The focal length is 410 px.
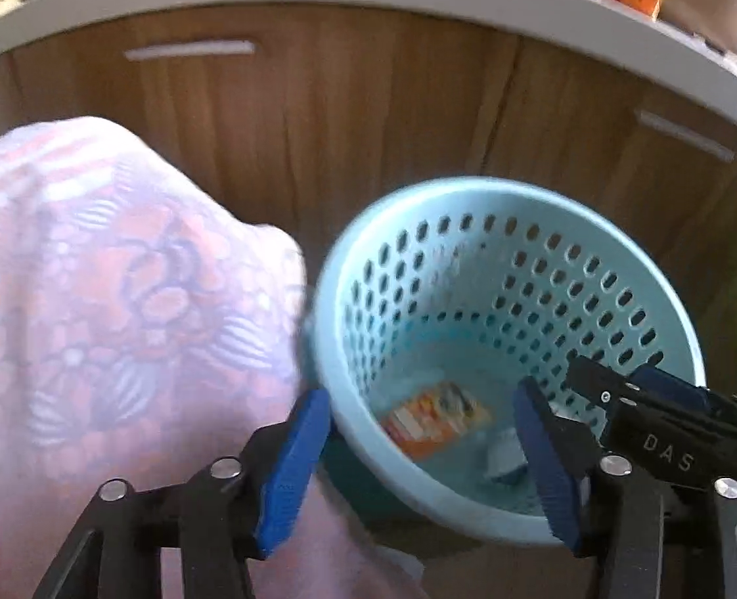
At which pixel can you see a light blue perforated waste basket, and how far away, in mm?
[653,281], 259 mm

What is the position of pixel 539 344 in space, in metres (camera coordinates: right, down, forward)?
(0.177, 0.048, 0.394)

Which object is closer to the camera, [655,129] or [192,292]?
[192,292]

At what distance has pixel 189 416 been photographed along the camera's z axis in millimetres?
134

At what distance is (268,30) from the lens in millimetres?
283

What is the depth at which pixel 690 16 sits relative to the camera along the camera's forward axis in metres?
0.298

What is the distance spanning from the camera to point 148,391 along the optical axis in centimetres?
13.6

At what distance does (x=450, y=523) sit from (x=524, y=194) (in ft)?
0.828

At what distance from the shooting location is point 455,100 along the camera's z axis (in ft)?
1.056

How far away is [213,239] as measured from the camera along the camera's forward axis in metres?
0.187

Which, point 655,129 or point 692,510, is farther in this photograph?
point 655,129

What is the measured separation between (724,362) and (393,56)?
2.318 ft

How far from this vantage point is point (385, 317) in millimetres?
353

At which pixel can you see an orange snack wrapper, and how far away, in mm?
(437,419), 408 mm

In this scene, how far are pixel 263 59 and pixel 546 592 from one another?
3.070 feet

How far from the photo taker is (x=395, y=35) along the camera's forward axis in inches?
11.01

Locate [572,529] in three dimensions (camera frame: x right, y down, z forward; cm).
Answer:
(3.8, 4.6, 6.2)

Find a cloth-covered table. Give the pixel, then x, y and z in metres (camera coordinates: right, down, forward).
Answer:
(115,281), at (-0.118, -0.007, 0.161)

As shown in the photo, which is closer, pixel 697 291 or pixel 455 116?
pixel 455 116

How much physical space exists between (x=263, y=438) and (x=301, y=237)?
1.322 ft
